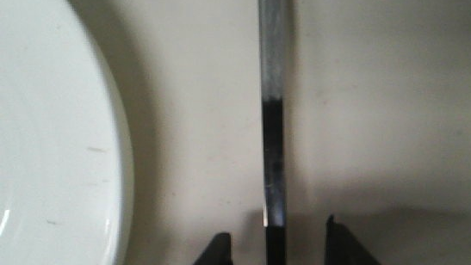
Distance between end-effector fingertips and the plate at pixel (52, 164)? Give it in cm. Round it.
9 centimetres.

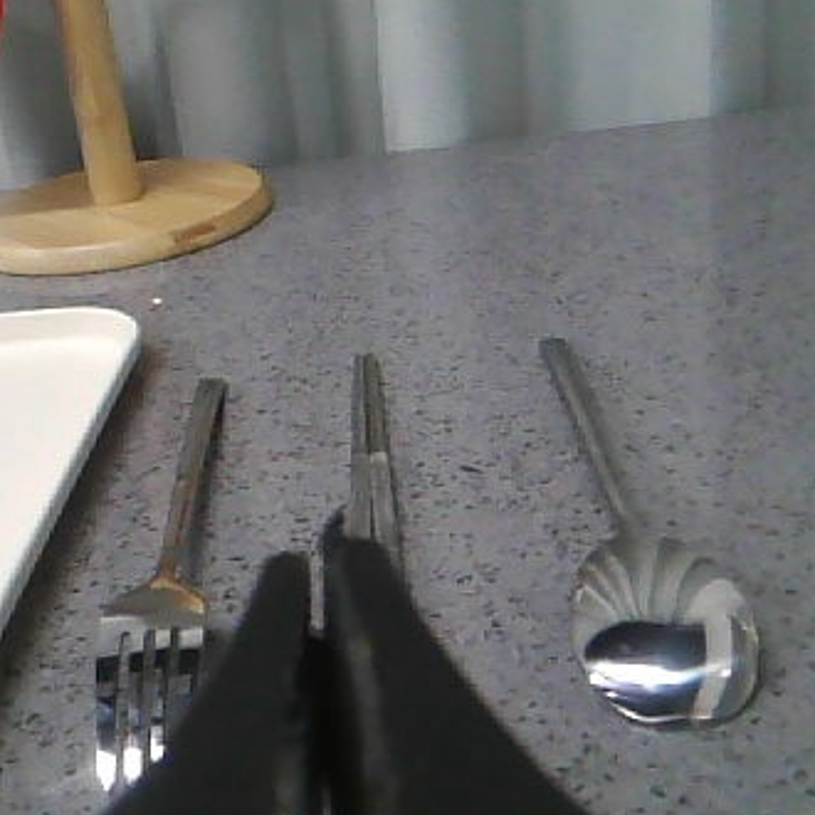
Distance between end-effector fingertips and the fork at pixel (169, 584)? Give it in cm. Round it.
17 centimetres.

